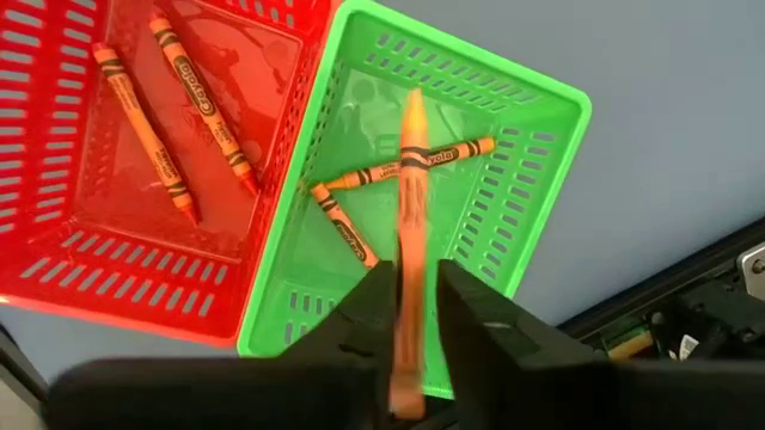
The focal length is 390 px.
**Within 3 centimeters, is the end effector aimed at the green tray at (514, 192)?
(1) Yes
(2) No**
2

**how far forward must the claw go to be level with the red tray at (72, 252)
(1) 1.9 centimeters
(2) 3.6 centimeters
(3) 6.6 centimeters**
3

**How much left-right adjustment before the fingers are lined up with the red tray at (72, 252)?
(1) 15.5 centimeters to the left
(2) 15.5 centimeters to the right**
1

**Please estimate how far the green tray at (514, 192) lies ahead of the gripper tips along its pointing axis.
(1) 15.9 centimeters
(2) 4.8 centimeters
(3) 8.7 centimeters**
3

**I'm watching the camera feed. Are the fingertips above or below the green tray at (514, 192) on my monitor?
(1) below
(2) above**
1

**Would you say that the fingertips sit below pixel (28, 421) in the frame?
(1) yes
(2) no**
2

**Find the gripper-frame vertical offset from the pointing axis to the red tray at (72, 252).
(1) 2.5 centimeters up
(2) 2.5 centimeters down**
2

